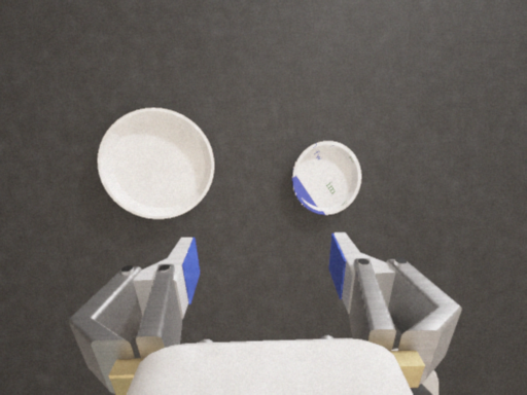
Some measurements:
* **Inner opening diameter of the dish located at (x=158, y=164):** 3 inches
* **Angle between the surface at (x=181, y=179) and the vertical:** 90 degrees
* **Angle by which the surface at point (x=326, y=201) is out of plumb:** 89 degrees
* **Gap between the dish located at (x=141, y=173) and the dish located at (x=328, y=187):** 3 inches
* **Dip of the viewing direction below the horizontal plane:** 77 degrees
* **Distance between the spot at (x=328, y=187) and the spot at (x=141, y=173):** 7 inches
